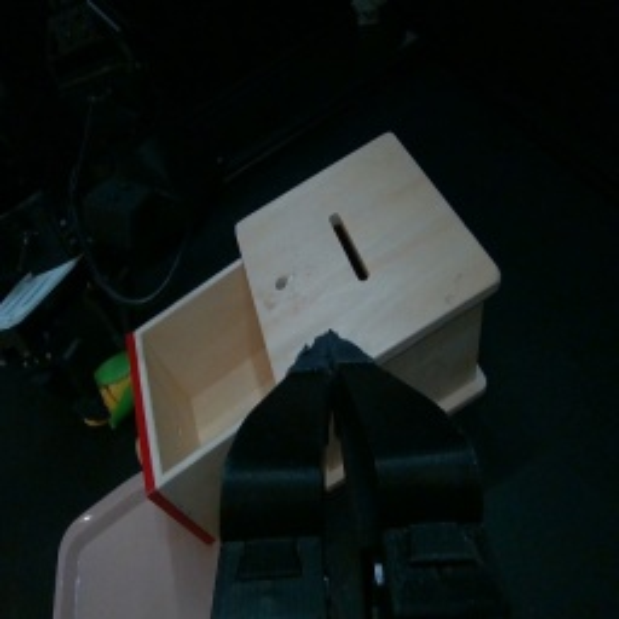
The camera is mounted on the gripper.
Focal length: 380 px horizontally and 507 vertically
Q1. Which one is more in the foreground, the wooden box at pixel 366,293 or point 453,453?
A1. point 453,453

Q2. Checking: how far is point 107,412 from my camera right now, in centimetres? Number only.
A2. 38.0

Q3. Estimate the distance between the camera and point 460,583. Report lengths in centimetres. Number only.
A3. 6.7

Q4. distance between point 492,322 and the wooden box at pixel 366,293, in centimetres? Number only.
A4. 15.4

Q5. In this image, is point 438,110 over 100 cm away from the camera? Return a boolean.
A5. false

